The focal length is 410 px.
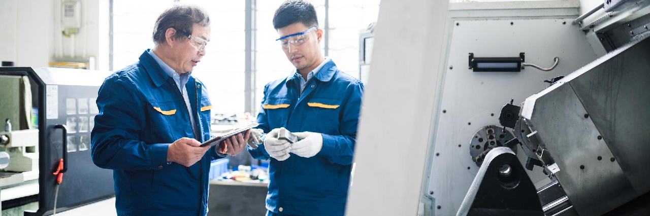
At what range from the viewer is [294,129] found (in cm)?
180

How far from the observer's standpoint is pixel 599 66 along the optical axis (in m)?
1.25

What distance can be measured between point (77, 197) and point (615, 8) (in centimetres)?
269

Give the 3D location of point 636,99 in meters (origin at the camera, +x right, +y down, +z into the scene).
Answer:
(0.97, -0.03, 1.28)

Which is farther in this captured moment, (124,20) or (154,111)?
(124,20)

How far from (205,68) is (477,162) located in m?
4.05

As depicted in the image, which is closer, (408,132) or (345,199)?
(408,132)

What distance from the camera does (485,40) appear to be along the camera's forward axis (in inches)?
82.2

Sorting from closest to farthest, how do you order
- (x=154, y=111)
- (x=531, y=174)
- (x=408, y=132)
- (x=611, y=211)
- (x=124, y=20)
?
(x=408, y=132) < (x=611, y=211) < (x=154, y=111) < (x=531, y=174) < (x=124, y=20)

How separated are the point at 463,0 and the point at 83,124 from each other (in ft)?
7.38

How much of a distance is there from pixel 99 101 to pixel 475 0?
186 centimetres

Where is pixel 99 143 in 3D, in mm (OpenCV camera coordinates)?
(-822, 130, 1494)

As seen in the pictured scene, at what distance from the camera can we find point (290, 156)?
1756 mm

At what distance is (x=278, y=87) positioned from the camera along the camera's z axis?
6.31 feet

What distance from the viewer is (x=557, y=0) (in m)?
2.00

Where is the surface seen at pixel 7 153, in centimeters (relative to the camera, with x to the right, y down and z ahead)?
(-183, 26, 237)

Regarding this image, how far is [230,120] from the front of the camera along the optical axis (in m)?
4.64

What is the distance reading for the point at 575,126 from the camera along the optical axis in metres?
1.24

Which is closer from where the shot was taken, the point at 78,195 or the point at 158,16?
the point at 158,16

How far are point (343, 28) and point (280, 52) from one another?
2.72 feet

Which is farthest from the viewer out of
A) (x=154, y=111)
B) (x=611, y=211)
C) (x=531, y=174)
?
(x=531, y=174)

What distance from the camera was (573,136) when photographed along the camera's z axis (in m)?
1.24

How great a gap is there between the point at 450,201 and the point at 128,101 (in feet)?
5.32
